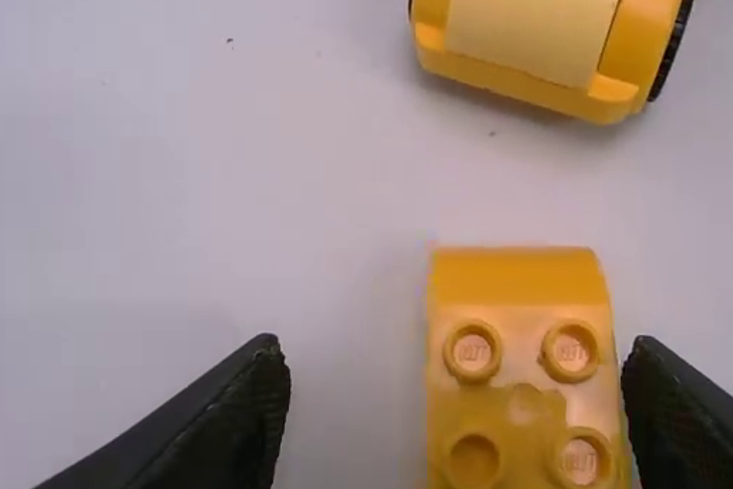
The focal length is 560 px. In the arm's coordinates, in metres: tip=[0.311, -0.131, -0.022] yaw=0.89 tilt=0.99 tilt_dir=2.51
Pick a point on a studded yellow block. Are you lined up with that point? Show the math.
Studded yellow block: at (525, 424)
Going straight down, the gripper lands at: (453, 367)
Error right in the image ≈ 0.012 m
Error up in the image ≈ -0.010 m
Image right, in the arm's axes = (cos(yaw), sin(yaw)) = (cos(0.89), sin(0.89)) = (0.629, 0.777)
Image up, in the arm's axes = (-sin(yaw), cos(yaw)) = (-0.777, 0.629)
Move = error right × image right + error up × image up = 0.012 × (0.629, 0.777) + (-0.010) × (-0.777, 0.629) = (0.015, 0.003) m
New position = tip + move = (0.311, -0.131) + (0.015, 0.003) = (0.326, -0.128) m
Distance to move = √(0.015² + 0.003²) = 0.015 m
Lined up (within 0.02 m)? 0.015 < 0.02, so yes
